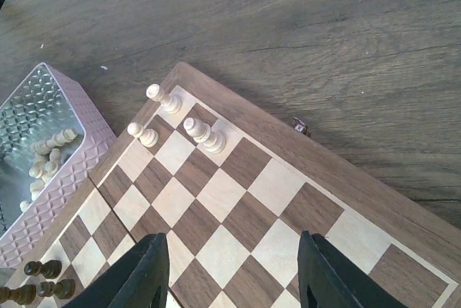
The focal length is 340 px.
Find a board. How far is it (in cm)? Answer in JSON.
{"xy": [231, 210], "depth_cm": 23.8}
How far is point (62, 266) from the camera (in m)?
0.292
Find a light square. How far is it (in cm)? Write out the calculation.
Position in the image: (222, 256)
Edges: (209, 272), (236, 238)
Apparent span = sqrt((236 - 209)^2 + (272 - 238)^2) = 43 px
Real span ≈ 2.9 cm
Depth = focal length * real span / apparent span = 340 * 2.9 / 43 = 22.9 cm
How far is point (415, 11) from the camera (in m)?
0.258
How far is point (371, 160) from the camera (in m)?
0.231
